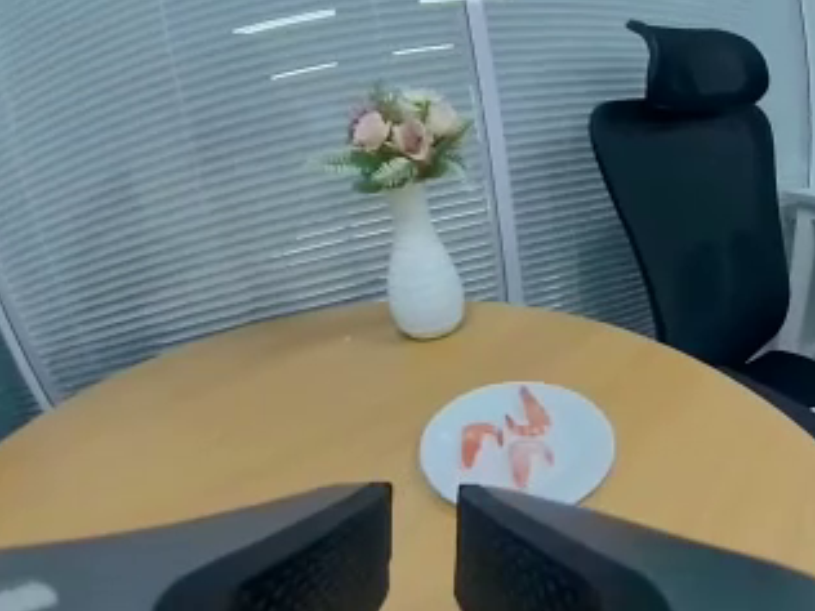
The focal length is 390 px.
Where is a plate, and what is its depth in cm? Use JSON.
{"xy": [584, 470], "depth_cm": 25.4}
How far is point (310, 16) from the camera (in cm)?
57.5
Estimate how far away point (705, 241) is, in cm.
60.1
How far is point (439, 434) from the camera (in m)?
0.321
